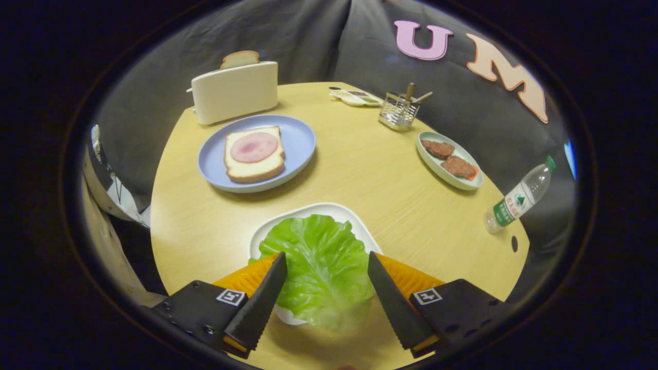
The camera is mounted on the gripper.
* **viewer distance to the point at x=208, y=191:** 22.3 cm
* **est. distance the point at x=293, y=93 to the point at x=311, y=178:** 49.3 cm
* **the point at x=212, y=249/the point at x=311, y=178 closer to camera:** the point at x=212, y=249
